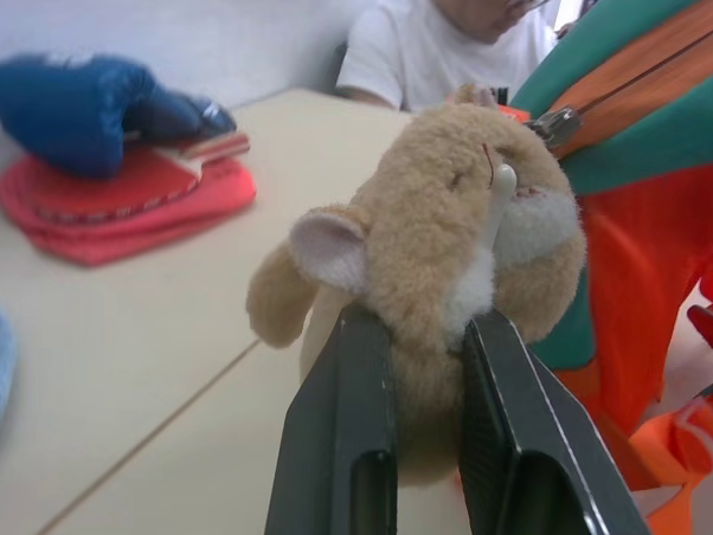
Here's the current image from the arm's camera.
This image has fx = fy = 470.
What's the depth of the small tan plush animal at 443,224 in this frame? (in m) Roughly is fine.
0.08 metres or so.
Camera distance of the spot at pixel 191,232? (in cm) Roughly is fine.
I'd estimate 44 centimetres.
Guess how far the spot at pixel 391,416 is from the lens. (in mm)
Roughly 61 millimetres from the viewpoint.
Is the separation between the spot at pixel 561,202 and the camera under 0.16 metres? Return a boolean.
true
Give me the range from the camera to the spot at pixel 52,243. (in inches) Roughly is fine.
That's 16 inches.
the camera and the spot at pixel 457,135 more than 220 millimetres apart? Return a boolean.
false
